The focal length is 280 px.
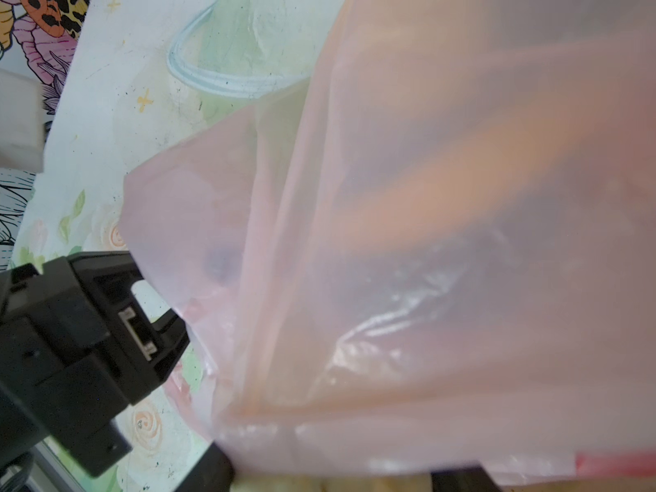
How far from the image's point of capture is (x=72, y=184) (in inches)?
13.22

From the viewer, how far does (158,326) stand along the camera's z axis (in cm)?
15.1

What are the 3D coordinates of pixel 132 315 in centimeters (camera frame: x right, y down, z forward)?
(-9.2, 3.1, 13.1)

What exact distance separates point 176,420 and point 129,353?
0.523 feet

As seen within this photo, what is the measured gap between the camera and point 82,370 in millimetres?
99

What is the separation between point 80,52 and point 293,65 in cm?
30.3

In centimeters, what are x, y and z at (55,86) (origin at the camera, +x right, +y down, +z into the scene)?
(-37.9, -20.8, 41.0)

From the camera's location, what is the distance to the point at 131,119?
31.0cm

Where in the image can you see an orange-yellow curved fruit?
(441,170)

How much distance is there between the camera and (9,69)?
37.4 centimetres

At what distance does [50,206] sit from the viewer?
1.142ft

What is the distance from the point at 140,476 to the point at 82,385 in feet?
0.762

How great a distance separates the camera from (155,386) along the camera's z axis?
0.134m

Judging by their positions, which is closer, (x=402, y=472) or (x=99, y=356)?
(x=402, y=472)

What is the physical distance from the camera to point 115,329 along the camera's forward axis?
12.2 centimetres

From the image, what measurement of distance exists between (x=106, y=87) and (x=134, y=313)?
0.322m

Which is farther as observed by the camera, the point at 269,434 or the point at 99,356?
the point at 99,356

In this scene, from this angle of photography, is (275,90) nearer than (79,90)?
Yes
